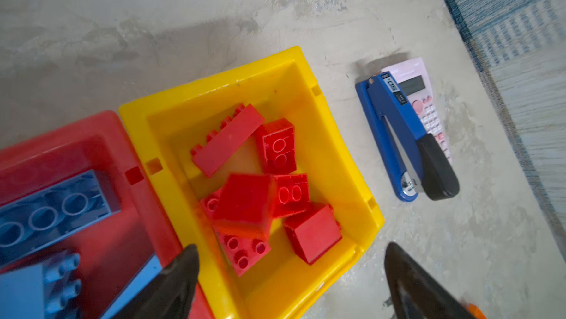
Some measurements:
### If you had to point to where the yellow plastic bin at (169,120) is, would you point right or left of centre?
Left

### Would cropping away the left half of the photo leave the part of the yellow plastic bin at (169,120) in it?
No

